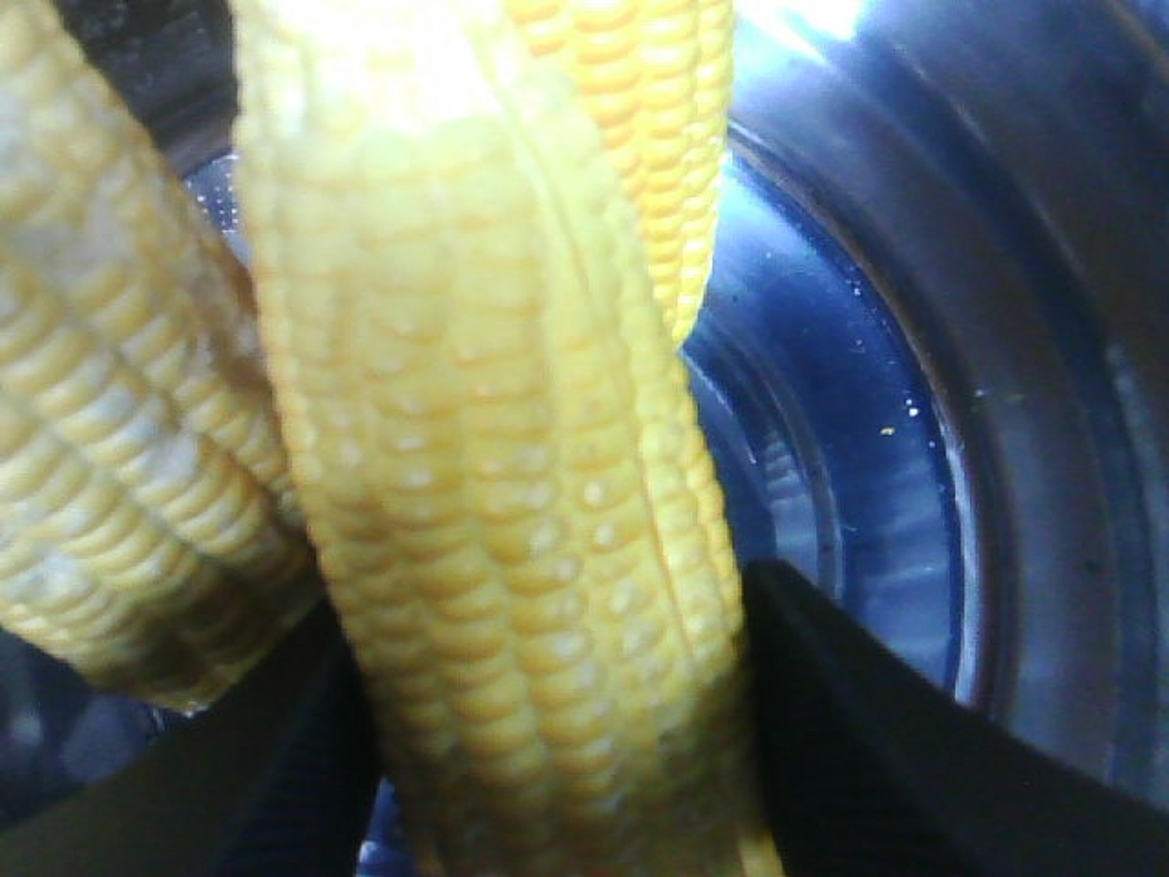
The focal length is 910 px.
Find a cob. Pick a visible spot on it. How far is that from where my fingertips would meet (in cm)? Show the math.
Where the fingertips would meet: at (563, 628), depth ≈ 12.0 cm
Cob: at (505, 475), depth ≈ 8.0 cm
Forward = object depth − fingertip depth = 8.0 − 12.0 = -4.0 cm
Right of the fingertips ≈ -0.5 cm
Down from the fingertips ≈ -2.3 cm
Total distance = √(forward² + right² + down²) = √((-4.0)² + (-0.5)² + (-2.3)²) = 4.6 cm
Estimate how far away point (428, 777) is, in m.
0.09
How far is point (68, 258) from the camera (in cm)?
8.0
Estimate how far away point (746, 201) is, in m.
0.18
